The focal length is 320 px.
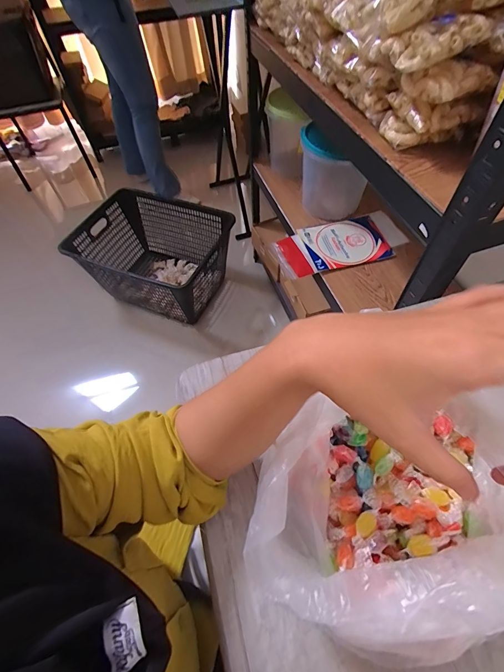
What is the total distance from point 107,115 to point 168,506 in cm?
233.3

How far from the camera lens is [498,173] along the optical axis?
0.33 meters

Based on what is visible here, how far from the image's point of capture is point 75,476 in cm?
21.7

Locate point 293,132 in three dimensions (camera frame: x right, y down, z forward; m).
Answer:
(0.142, -0.697, 1.104)

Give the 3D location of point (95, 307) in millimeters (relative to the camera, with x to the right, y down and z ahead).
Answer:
(-907, -166, 1871)

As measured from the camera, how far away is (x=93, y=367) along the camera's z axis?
6.766 ft

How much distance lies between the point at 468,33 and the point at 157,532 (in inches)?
29.06

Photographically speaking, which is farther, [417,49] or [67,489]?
[417,49]

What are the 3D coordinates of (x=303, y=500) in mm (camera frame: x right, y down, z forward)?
(44, 141, 275)

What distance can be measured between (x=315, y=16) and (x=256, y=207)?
889 millimetres

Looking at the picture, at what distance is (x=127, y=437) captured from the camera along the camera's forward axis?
10.09 inches

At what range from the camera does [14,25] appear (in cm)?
152.1

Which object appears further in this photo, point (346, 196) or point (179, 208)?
point (179, 208)

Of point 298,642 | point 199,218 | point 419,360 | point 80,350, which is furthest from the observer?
point 80,350

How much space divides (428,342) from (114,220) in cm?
157.3

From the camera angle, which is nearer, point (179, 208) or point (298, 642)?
point (298, 642)

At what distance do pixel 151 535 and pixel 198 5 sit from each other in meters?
1.36

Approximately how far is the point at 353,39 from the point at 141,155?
1803mm

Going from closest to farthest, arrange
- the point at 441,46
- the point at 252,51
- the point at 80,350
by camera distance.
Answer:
the point at 441,46 < the point at 252,51 < the point at 80,350

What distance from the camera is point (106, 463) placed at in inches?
9.25

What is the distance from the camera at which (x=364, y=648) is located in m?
0.22

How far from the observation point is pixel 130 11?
1.37 meters

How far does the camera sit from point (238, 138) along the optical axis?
6.975 feet
